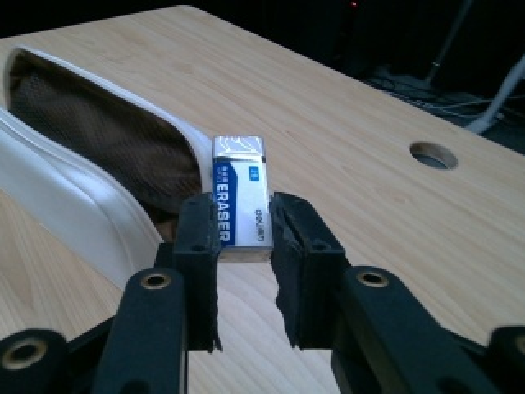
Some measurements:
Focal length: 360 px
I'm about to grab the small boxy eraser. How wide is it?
Something like 0.6 inches.

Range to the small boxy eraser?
3.7 inches, roughly.

